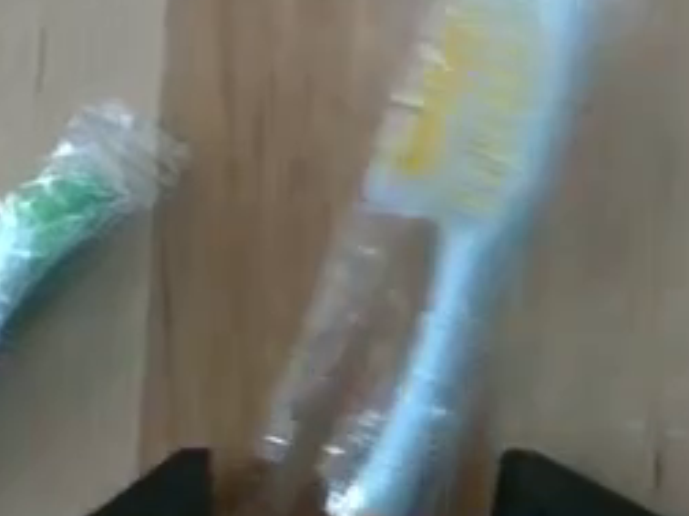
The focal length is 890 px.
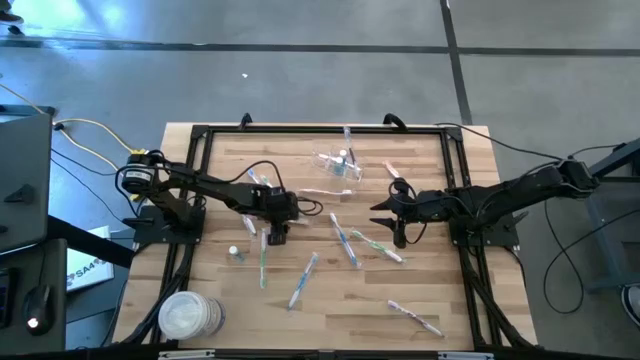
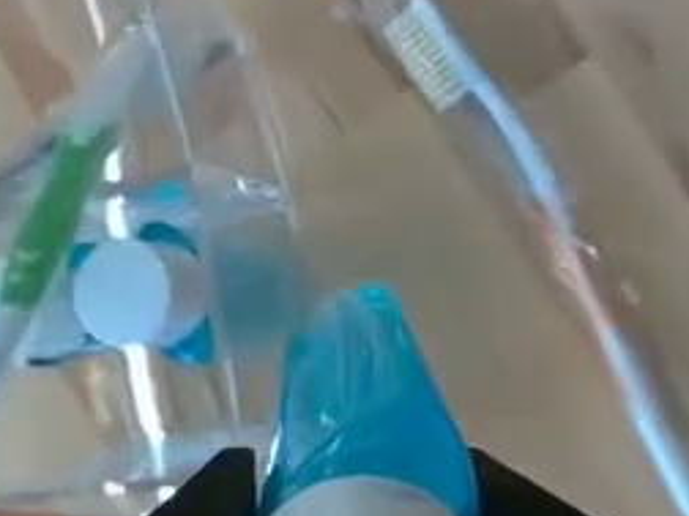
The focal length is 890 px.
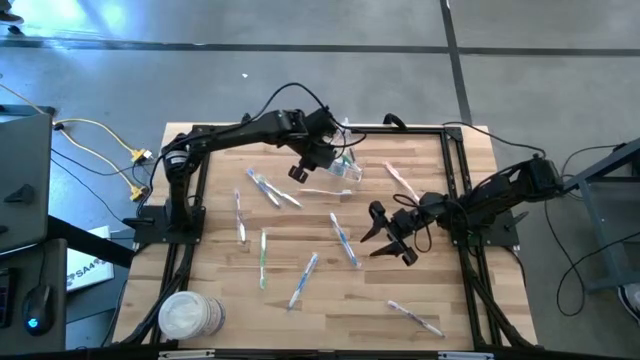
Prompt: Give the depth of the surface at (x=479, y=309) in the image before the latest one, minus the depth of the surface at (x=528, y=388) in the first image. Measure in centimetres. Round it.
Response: 16 centimeters

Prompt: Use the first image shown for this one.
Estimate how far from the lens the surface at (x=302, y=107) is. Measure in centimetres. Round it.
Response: Approximately 10 centimeters

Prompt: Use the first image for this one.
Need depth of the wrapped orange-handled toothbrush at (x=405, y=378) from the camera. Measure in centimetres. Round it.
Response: Approximately 10 centimeters

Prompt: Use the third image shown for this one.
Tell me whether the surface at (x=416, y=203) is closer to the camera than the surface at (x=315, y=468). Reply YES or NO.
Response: NO

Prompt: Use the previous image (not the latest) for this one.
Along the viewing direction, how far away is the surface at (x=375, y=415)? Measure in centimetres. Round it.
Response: Approximately 9 centimeters

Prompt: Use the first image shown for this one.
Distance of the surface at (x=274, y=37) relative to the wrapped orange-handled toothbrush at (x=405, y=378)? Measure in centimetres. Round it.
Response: Approximately 4 centimeters

